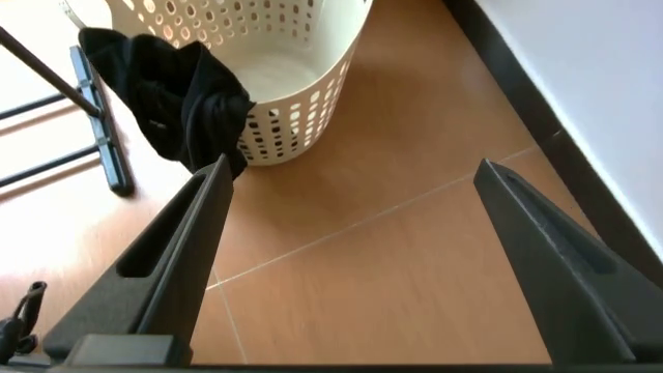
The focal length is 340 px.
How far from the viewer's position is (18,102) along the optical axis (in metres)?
0.762

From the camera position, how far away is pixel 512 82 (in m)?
0.845

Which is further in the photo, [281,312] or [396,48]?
[396,48]

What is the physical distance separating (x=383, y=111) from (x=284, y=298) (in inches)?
19.44

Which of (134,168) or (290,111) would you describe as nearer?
(290,111)

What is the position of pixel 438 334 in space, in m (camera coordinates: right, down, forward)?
(0.214, 0.295, 0.663)

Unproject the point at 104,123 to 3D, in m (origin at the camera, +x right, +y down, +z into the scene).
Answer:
(-0.506, -0.138, 0.742)

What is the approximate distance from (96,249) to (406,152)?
0.697 meters

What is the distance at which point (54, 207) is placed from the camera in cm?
69.3

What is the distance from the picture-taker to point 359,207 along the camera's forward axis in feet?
2.434

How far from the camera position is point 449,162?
79.5cm

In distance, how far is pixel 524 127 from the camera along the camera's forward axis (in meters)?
0.846

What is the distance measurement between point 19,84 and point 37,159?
20.5 cm

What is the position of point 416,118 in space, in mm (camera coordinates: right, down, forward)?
(213, -166, 831)

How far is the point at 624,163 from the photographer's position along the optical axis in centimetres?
68.9

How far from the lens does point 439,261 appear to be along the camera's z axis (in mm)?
714

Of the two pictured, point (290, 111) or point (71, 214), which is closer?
point (290, 111)

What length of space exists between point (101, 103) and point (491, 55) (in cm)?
96.5

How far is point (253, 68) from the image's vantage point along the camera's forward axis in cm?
80.5

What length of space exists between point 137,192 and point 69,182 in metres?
0.146

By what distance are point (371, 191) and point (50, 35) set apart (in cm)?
87.8
